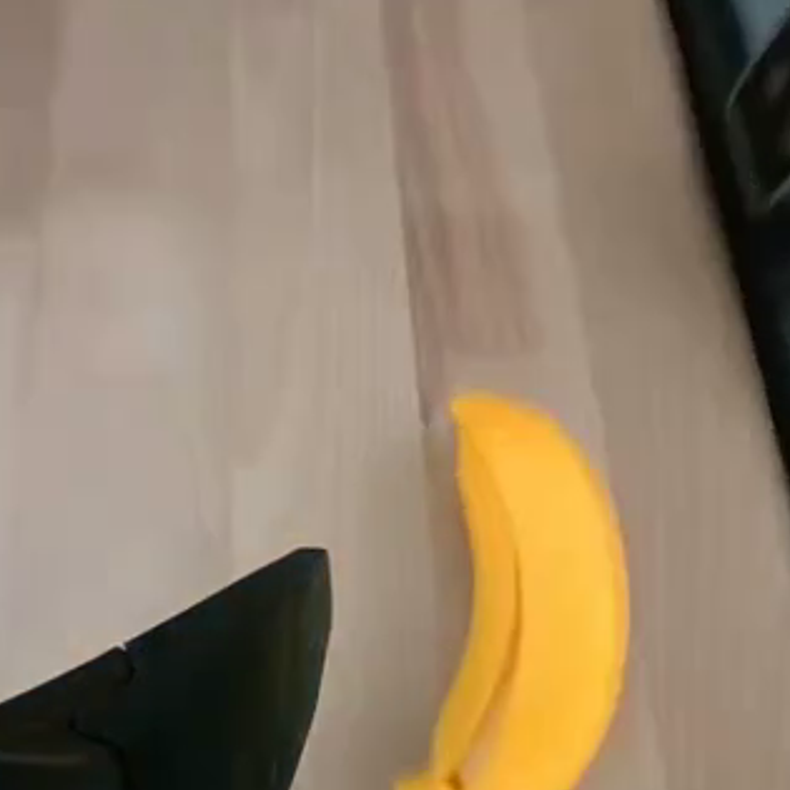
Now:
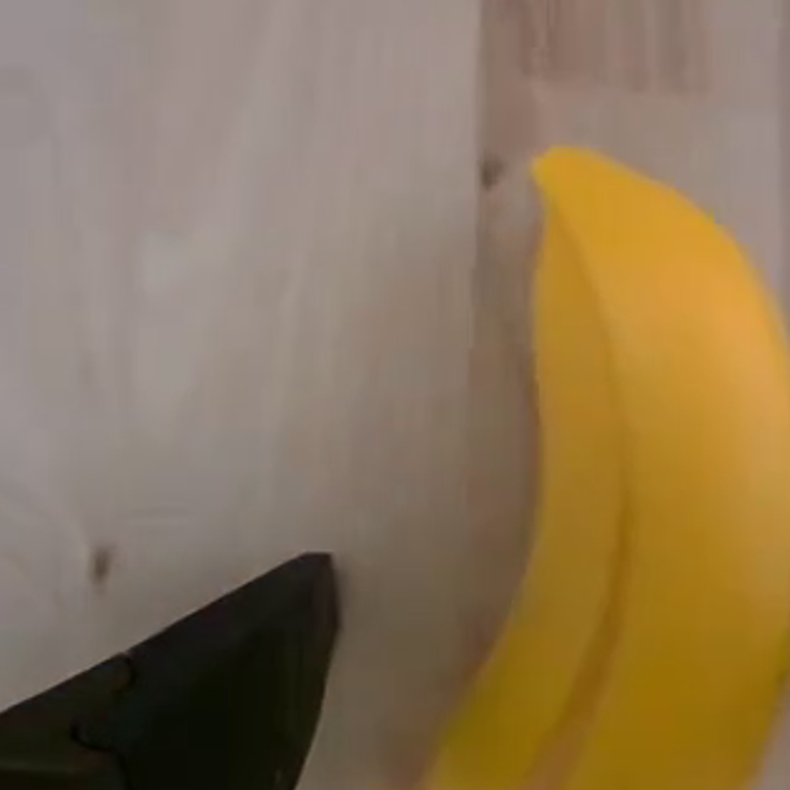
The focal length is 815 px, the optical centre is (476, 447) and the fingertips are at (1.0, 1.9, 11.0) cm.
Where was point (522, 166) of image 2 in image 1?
[444, 407]
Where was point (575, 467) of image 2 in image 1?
[497, 569]
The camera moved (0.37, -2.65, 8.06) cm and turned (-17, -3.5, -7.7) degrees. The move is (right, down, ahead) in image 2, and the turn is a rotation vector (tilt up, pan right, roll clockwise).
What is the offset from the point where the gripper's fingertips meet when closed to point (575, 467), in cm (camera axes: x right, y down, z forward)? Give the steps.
In image 1: (497, 569)
Lens distortion: small
Corrected for the turn = (497, 569) rotated by (17, 3.5, 7.7) degrees = (547, 331)
Disparity in y = 331 − 467 = -136 px
Pixels from centre = 331 − 447 = -116 px
Depth = (focal length × move down − pixels from centre × move ahead) ÷ disparity = (815 × (-2.65) − (-116) × 8.06) ÷ (-136) = (-2159.75 − (-934.96)) ÷ (-136) = -1224.79 ÷ (-136) = 9.0 cm
Right of the camera = (x − centre x) × depth ÷ focal length = (575 − 476) × 9.0 ÷ 815 = 1.1 cm
Down from the camera = (y − centre y) × depth ÷ focal length = (467 − 447) × 9.0 ÷ 815 = 0.2 cm
Offset = (right, down, depth) − fingertips = (1.1, 0.2, 9.0) − (1.0, 1.9, 11.0) = (0.1, -1.7, -2.0) cm
If I closed now, would that point be between the fingertips? no
